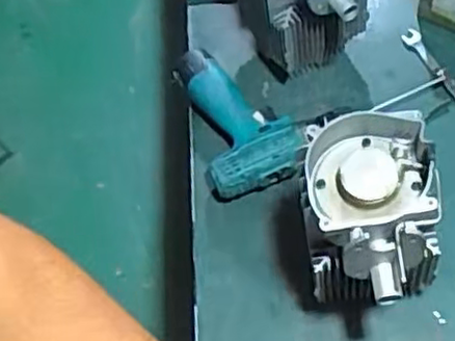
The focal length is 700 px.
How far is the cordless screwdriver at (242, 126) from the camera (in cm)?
84.9
